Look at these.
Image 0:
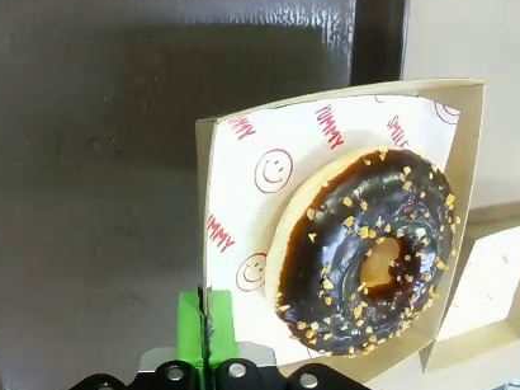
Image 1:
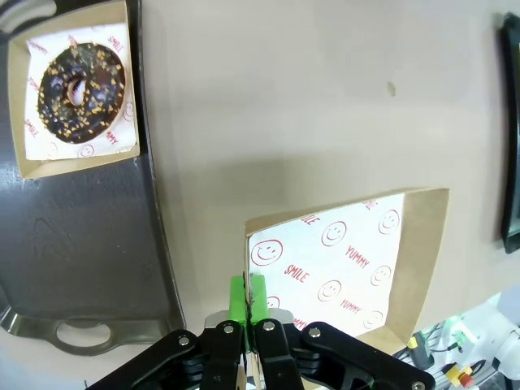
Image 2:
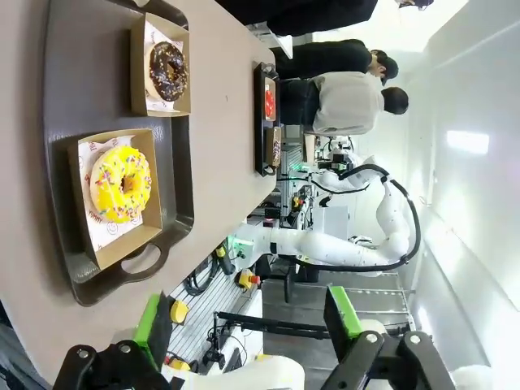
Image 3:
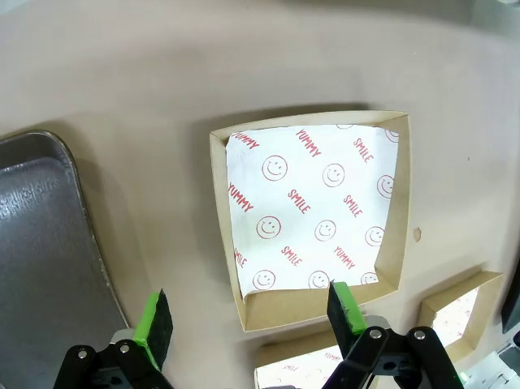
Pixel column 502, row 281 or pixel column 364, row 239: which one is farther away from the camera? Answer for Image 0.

pixel column 502, row 281

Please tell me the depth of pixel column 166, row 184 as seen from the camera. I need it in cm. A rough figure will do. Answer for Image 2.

47

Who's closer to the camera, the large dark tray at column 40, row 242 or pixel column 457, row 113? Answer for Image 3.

large dark tray at column 40, row 242

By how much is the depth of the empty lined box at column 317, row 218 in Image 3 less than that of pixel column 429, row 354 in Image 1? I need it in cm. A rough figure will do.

36

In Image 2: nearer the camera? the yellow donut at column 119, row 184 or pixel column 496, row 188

yellow donut at column 119, row 184

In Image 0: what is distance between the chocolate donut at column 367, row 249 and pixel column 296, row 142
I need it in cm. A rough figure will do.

4

